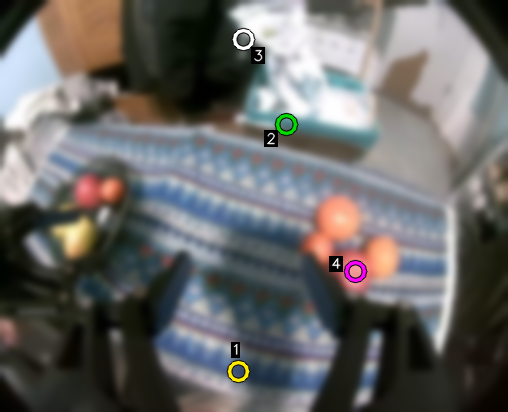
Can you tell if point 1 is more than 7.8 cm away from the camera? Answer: yes
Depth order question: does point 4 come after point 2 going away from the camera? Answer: no
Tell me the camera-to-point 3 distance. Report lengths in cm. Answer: 34.3
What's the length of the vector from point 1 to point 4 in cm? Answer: 20.0
